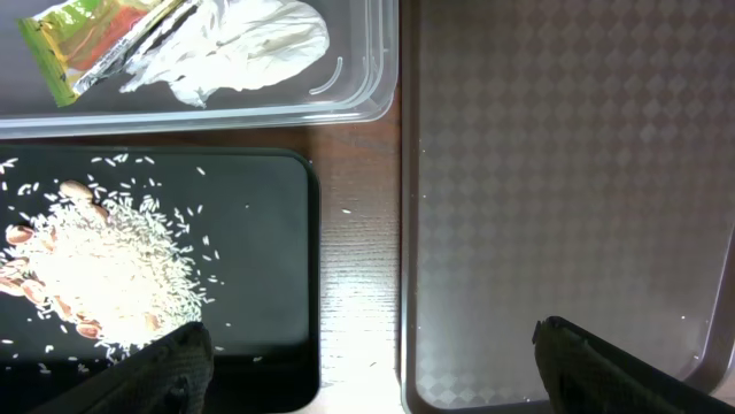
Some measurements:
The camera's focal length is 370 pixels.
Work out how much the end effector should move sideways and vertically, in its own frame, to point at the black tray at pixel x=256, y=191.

left by 79 millimeters, down by 32 millimeters

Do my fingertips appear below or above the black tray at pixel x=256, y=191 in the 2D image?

below

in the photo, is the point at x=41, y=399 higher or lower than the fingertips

lower

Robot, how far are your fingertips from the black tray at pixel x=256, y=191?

around 188 millimeters

